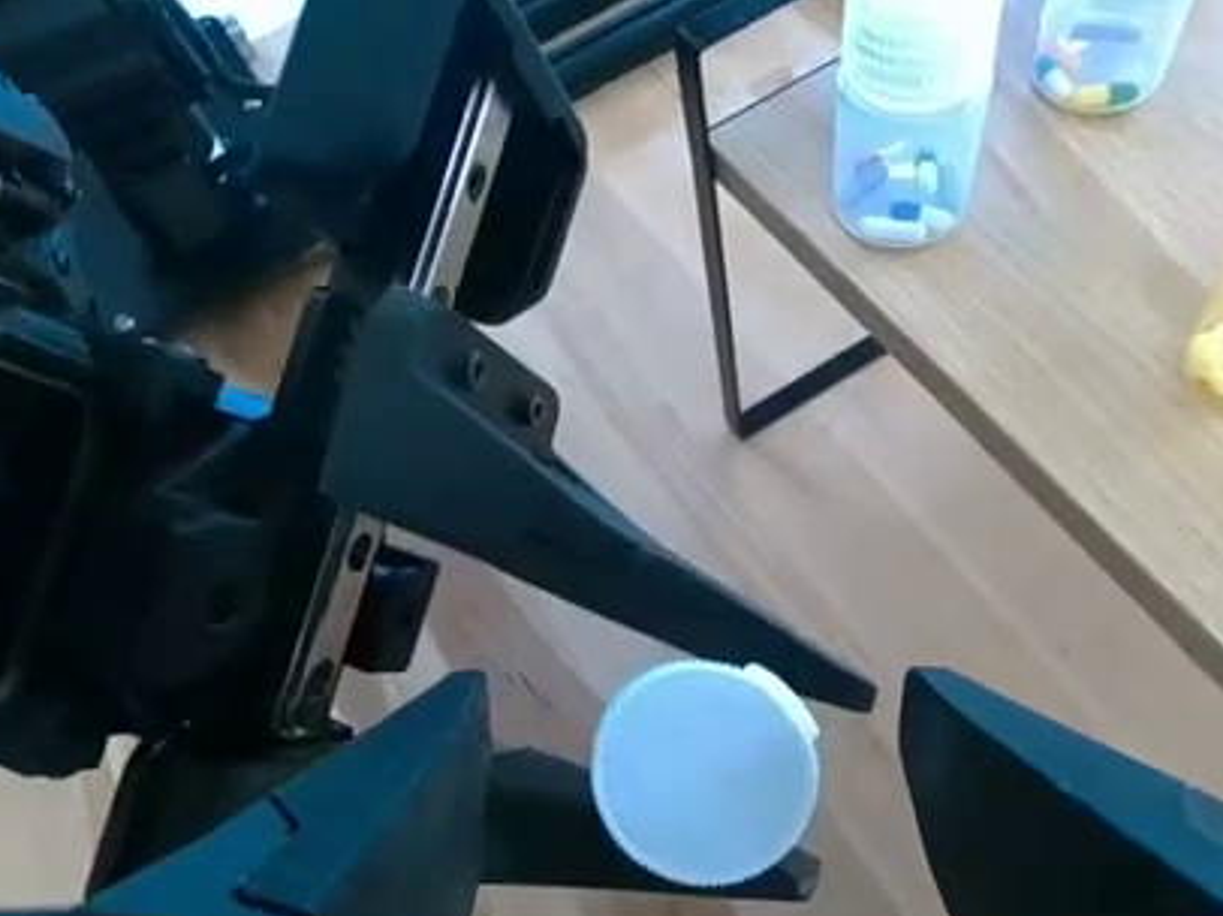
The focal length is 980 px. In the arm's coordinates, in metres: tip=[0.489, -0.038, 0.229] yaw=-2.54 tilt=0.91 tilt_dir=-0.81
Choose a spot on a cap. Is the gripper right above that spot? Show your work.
Cap: at (706, 775)
Going straight down, the gripper lands at: (717, 714)
Offset right in the picture ≈ -0.002 m
Offset up in the picture ≈ -0.006 m
Picture right, in the arm's axes = (cos(yaw), sin(yaw)) = (cos(-2.54), sin(-2.54)) = (-0.824, -0.566)
Picture up, in the arm's axes = (-sin(yaw), cos(yaw)) = (0.566, -0.824)
Move = offset right × picture right + offset up × picture up = -0.002 × (-0.824, -0.566) + (-0.006) × (0.566, -0.824) = (-0.002, 0.006) m
New position = tip + move = (0.489, -0.038) + (-0.002, 0.006) = (0.487, -0.032) m
Length of the move = √((-0.002)² + 0.006²) = 0.006 m
Lined up (within 0.02 m)? 0.006 < 0.02, so yes
